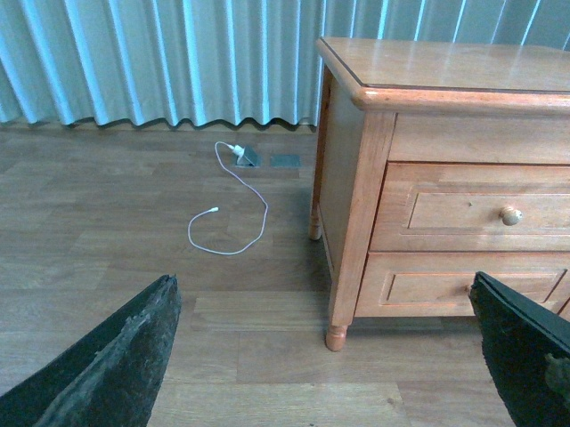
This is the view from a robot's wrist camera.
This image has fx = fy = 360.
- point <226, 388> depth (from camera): 0.64m.
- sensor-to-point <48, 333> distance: 0.73m.
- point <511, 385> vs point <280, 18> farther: Point <280, 18>.
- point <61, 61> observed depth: 1.52m.
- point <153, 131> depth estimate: 1.73m.
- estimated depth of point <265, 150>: 1.55m.
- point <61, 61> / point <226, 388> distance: 1.57m.
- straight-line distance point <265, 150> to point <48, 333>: 1.06m.
